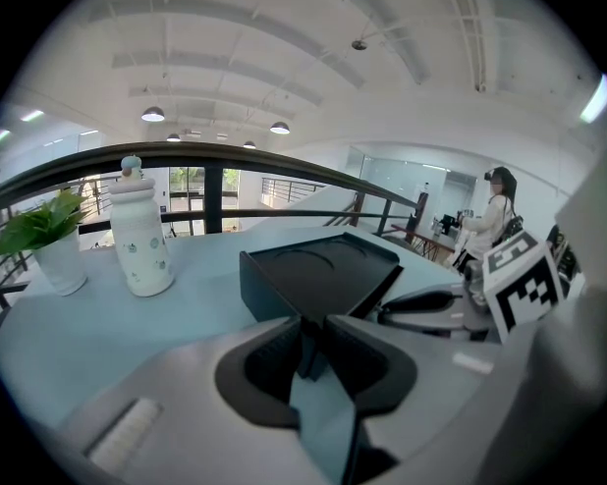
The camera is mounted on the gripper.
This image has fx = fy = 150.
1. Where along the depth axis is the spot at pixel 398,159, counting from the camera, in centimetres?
388.6 centimetres
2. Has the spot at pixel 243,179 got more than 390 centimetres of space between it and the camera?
Yep
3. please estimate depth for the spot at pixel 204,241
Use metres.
0.375 metres
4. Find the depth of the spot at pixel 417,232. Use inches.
47.8 inches
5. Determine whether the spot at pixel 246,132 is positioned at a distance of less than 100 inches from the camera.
Nope
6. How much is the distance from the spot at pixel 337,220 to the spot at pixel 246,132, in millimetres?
5972 millimetres
